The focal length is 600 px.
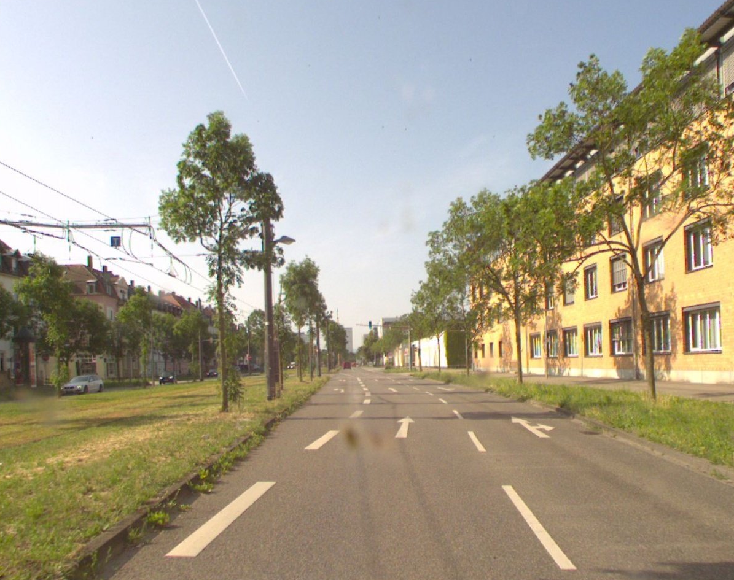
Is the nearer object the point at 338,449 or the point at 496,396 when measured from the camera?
the point at 338,449

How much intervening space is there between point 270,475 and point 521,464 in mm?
3750

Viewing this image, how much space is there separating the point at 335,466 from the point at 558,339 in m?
36.4

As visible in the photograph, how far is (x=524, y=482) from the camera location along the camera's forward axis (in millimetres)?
7530

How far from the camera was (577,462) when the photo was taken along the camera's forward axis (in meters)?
9.02

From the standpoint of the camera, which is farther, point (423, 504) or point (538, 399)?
point (538, 399)

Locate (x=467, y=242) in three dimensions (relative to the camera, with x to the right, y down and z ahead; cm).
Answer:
(473, -212, 2886)

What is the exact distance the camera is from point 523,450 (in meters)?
10.3

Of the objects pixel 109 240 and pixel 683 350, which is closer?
pixel 109 240

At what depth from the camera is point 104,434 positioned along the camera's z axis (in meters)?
12.6

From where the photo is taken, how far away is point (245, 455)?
977 centimetres

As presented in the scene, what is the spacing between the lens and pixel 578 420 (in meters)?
15.3

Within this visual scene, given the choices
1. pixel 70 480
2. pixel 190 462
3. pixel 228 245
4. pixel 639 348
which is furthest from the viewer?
pixel 639 348

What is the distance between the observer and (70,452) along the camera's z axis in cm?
1005

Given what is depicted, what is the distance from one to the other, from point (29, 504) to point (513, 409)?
619 inches

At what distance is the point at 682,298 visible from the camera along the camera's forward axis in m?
26.8

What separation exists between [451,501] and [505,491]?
947mm

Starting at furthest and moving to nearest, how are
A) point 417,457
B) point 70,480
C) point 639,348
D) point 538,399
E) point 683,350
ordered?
point 639,348, point 683,350, point 538,399, point 417,457, point 70,480

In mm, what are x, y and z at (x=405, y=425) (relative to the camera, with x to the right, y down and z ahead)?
(965, 3400, 14639)

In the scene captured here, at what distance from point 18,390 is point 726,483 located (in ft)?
159

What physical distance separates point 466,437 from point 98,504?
315 inches

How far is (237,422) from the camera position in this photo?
14481 millimetres

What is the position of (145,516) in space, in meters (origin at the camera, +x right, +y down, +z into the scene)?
(-2.11, 2.13, 5.44)
